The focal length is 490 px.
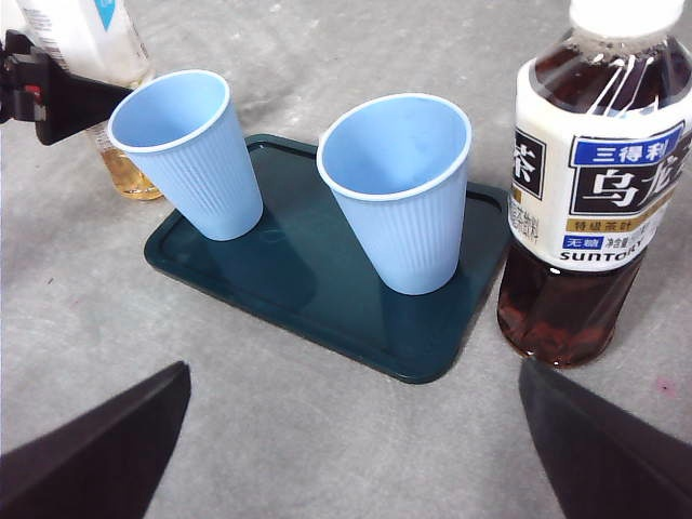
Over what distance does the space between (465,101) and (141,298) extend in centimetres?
32.1

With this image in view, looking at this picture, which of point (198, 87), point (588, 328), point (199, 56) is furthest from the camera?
point (199, 56)

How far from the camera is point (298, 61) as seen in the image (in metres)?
0.53

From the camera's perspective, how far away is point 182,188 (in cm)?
33.2

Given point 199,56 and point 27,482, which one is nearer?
point 27,482

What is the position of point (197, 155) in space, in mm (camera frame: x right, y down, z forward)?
(-100, -65, 310)

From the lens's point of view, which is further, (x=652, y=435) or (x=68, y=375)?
(x=68, y=375)

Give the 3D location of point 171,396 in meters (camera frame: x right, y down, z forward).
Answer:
(-0.041, 0.031, 0.111)

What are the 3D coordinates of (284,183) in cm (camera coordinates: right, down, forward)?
(-6.0, -6.4, 41.8)

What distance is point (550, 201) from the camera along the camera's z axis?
18.3cm

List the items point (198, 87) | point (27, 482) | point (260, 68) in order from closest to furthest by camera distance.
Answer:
point (27, 482), point (198, 87), point (260, 68)

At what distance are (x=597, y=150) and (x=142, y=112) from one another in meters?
0.30

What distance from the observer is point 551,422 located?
4.10 inches

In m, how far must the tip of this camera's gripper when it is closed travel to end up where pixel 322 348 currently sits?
0.20

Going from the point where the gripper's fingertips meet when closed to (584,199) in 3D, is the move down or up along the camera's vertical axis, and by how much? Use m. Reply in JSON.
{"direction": "up", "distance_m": 0.050}

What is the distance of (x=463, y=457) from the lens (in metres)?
0.27

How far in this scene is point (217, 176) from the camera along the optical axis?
0.33m

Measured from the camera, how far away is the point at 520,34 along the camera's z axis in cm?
48.1

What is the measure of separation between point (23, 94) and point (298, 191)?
200 mm

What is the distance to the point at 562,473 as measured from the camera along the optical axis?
0.10m

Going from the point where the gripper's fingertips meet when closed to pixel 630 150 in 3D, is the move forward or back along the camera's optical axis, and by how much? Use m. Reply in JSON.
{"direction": "forward", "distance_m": 0.031}

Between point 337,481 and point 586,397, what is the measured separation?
20.5 cm

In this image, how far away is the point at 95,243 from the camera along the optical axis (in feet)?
1.40

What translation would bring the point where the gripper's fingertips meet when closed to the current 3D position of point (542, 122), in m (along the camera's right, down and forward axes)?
(0.062, -0.075, 0.041)

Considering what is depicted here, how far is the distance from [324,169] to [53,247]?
311 millimetres

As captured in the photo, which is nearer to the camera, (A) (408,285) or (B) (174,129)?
(A) (408,285)

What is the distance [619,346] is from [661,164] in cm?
15.7
